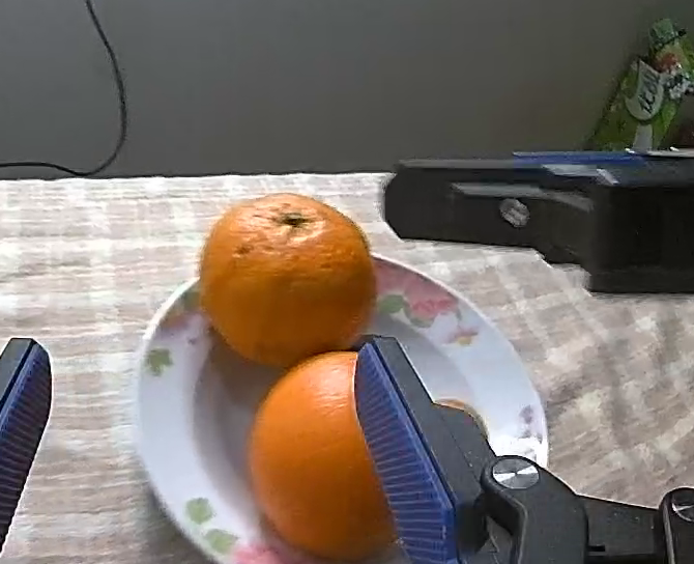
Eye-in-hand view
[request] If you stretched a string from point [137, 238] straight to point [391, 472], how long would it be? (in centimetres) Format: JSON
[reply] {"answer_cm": 26.2}
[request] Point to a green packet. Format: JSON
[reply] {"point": [657, 88]}
